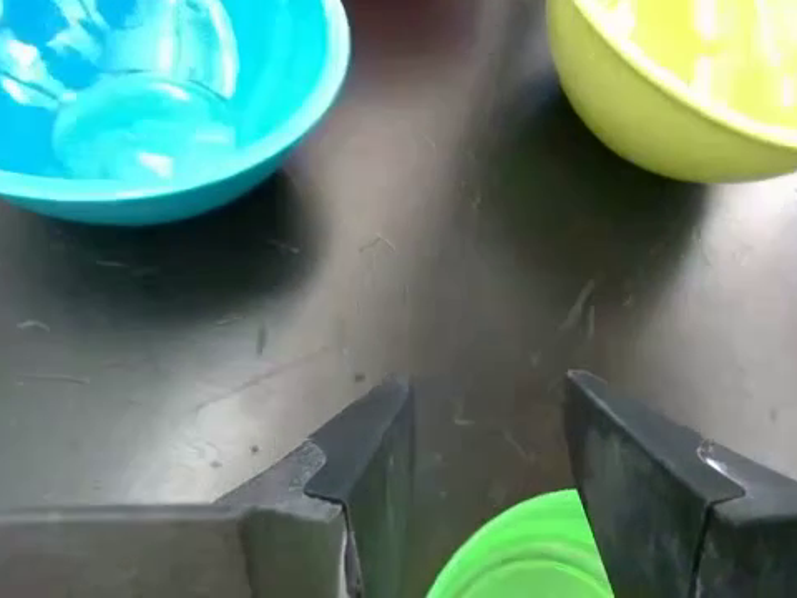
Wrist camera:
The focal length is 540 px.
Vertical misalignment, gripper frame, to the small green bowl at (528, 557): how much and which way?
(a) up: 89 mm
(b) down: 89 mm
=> b
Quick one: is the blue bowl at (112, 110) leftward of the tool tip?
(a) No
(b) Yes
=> b
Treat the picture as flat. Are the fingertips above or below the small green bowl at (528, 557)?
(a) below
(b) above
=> b
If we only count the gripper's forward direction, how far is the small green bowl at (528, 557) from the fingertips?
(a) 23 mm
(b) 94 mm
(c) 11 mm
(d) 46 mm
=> d
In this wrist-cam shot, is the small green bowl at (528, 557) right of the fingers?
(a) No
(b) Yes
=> b
